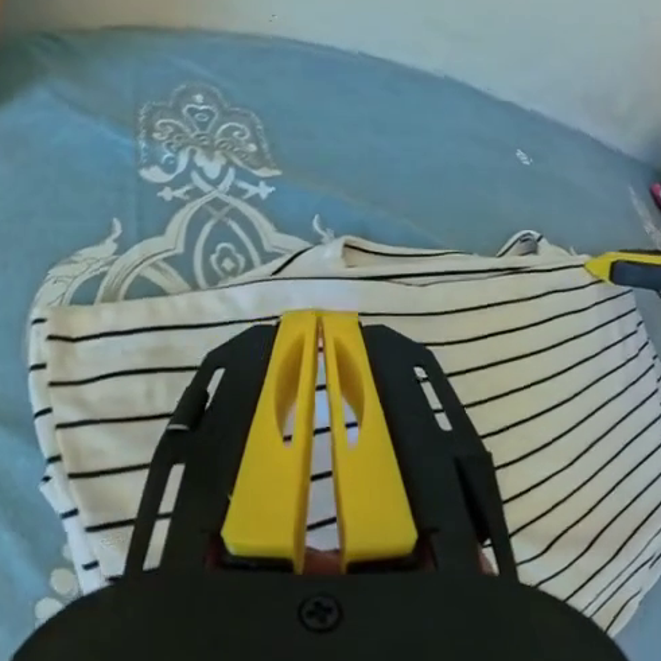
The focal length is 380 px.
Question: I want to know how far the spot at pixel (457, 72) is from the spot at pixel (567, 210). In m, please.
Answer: approximately 0.254 m

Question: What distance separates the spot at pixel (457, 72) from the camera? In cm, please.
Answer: approximately 45.7 cm

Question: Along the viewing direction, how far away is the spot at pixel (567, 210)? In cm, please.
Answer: approximately 43.2 cm

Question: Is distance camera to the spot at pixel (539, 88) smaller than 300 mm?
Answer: no

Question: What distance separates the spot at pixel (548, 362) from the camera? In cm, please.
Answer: approximately 30.0 cm

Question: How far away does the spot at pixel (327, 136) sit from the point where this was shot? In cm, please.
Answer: approximately 31.5 cm

